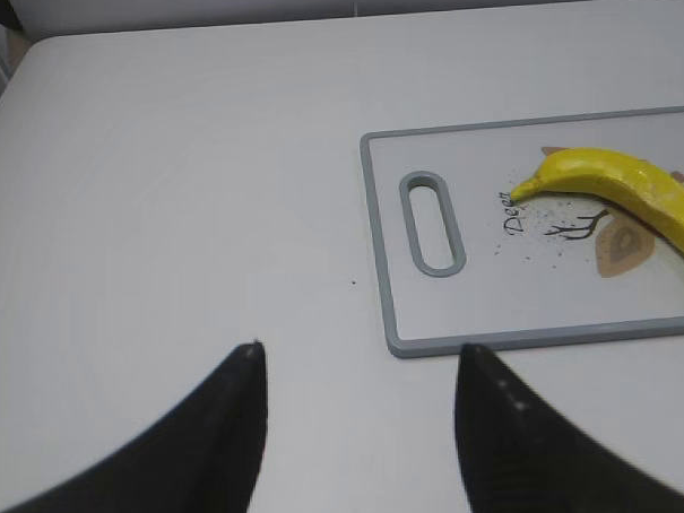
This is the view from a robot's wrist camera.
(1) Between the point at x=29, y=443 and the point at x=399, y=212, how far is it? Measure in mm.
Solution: 299 mm
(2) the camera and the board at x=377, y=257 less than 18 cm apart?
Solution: No
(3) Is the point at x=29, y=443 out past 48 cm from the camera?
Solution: No
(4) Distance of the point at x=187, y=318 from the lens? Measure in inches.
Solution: 15.9 in
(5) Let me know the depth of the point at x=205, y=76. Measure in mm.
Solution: 584 mm
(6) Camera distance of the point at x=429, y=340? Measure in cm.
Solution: 37.7 cm
